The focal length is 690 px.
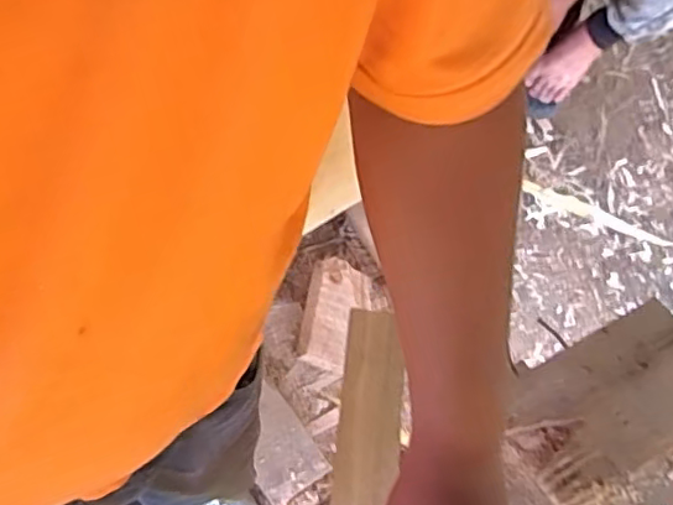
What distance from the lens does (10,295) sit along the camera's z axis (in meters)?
0.22

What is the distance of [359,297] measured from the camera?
53.53 inches

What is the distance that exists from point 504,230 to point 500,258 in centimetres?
1.4

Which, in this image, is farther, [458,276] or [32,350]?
[458,276]

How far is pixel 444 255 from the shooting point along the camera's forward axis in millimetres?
381

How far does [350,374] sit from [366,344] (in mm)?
32

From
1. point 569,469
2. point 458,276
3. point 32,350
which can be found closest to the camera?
point 32,350

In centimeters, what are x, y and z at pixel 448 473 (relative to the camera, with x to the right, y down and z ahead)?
(6.2, 12.4, 38.3)

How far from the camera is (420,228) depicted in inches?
15.06

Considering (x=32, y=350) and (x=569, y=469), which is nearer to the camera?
(x=32, y=350)

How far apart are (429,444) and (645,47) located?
1.65 m

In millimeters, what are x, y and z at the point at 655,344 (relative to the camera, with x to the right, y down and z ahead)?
(284, 86, 653)

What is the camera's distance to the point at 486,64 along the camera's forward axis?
316mm

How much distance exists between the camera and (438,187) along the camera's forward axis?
37.4 cm

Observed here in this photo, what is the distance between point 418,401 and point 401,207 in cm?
11.0

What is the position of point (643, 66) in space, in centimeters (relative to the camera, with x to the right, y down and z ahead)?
(70.4, -42.0, 176.5)

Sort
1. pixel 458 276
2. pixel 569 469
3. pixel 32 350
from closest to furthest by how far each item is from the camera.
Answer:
pixel 32 350 < pixel 458 276 < pixel 569 469

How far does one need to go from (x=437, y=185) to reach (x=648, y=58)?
1602mm

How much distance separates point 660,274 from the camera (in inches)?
63.47

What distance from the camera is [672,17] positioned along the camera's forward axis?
1.47 meters

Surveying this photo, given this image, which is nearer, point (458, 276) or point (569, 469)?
point (458, 276)

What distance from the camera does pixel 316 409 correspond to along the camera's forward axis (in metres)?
1.30

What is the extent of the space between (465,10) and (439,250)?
129 mm
